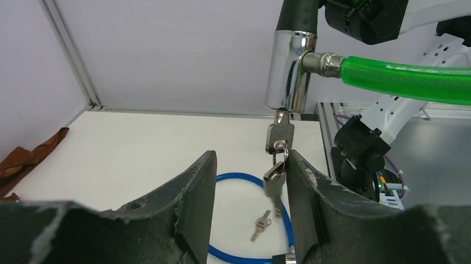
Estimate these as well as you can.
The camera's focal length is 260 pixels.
In the gripper's forward direction, the gap from the tips to the silver key seen at <262, 222> measures 8 cm.
The lateral offset of the silver ferrule seen at <293, 42> from the gripper fingertips is 2 cm to the right.
Horizontally, the silver key seen at <262, 222> is offset from the gripper to the right.
The distance between the camera and the silver ferrule seen at <293, 42> comes out to 12 cm.
